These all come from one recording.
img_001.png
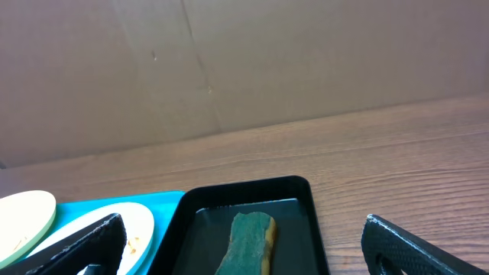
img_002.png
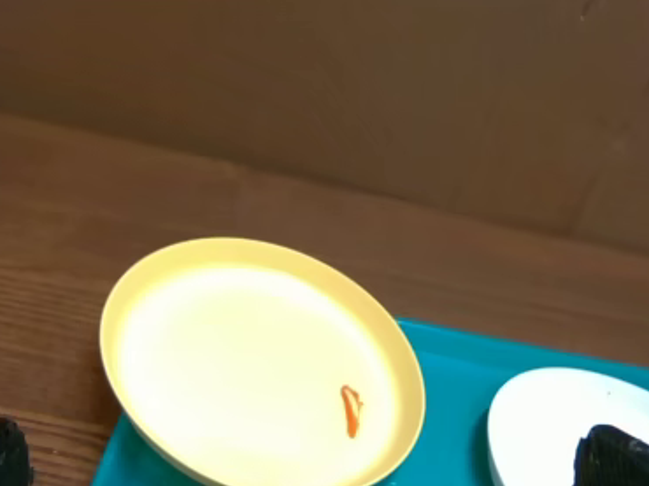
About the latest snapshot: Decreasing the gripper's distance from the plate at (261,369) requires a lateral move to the left.
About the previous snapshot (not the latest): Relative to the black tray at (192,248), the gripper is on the right.
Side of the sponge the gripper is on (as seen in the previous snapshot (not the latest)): left
